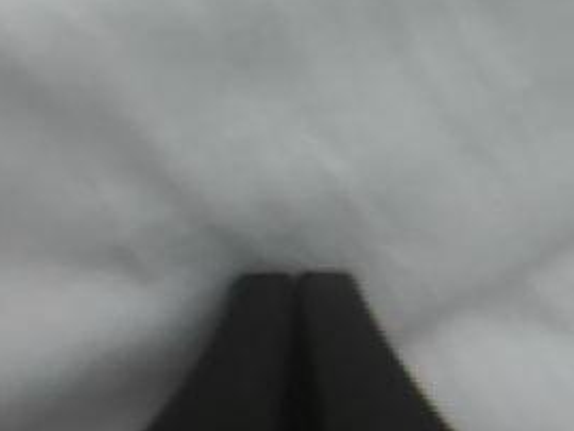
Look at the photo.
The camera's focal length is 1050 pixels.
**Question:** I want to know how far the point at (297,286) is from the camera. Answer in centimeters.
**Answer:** 12 centimeters

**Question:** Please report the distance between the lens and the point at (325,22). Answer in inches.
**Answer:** 4 inches

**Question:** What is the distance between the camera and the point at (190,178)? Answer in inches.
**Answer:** 4 inches

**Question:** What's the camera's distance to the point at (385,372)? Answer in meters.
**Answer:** 0.10 meters

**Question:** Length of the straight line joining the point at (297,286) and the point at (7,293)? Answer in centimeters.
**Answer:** 3 centimeters

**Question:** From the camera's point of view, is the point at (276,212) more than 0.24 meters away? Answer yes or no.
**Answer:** No

